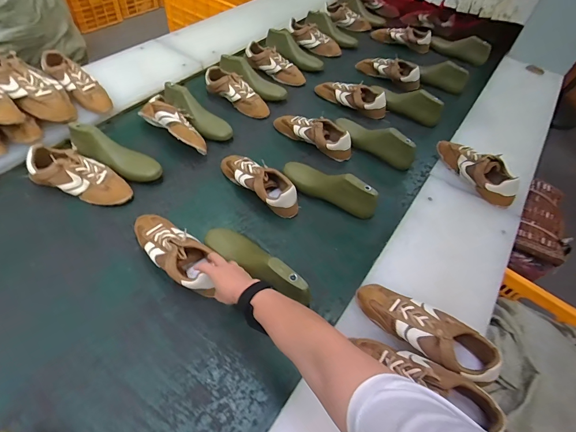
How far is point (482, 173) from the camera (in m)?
0.864
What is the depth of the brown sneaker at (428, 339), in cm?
60.6
